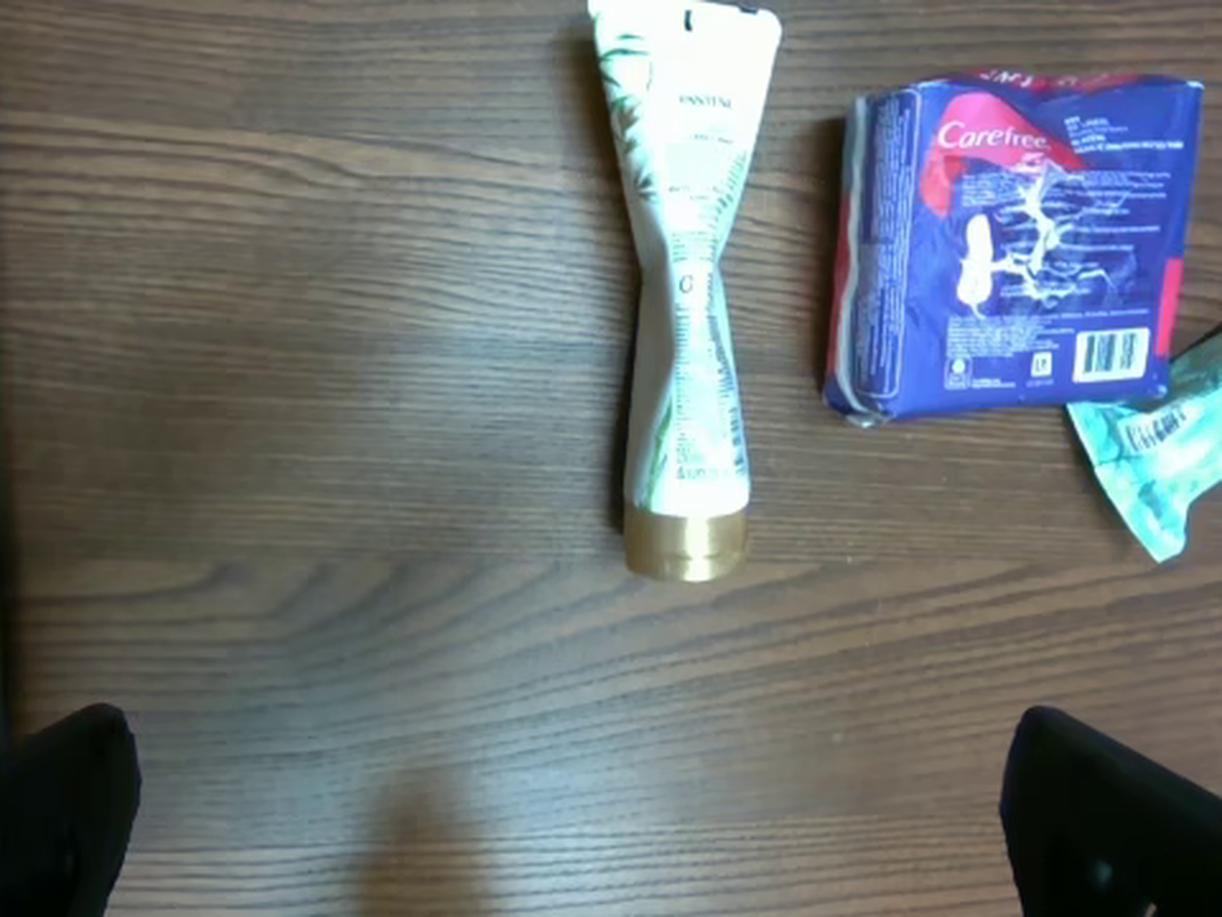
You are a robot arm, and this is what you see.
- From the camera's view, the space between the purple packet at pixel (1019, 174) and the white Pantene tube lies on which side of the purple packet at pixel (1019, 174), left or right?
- Left.
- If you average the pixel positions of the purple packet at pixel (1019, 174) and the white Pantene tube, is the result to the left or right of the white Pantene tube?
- Right.
